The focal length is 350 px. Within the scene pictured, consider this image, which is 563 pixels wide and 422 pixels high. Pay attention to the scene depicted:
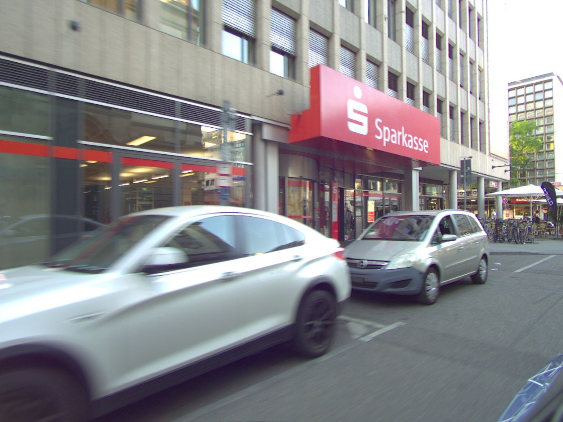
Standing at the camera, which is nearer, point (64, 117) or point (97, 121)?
point (64, 117)

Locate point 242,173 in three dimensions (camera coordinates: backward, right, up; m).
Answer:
(-9.30, -1.05, 0.96)

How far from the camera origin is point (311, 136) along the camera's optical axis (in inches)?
394

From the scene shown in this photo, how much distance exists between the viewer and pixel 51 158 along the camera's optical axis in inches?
238

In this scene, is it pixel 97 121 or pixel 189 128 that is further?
pixel 189 128

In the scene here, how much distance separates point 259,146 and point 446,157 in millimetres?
12941

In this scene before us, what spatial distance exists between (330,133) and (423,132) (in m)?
6.15

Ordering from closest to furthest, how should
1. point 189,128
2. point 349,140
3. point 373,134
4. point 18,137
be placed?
point 18,137 → point 189,128 → point 349,140 → point 373,134

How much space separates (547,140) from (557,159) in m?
2.57

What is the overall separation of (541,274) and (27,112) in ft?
38.9

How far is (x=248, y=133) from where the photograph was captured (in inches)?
371

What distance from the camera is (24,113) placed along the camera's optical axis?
20.9 feet

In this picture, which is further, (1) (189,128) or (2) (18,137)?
(1) (189,128)

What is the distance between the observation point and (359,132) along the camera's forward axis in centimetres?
1110

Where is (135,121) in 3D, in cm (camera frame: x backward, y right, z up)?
(-806, -347, 204)

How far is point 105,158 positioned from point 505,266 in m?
10.6

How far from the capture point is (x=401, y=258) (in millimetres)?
5942

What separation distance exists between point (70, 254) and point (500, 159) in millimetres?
29471

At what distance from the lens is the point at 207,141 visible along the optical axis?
10.5m

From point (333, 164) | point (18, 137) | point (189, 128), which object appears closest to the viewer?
point (18, 137)

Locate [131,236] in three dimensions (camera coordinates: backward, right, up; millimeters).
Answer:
(-2787, -1231, -203)

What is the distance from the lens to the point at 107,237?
318 cm

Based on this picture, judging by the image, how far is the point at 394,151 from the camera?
12.6 meters
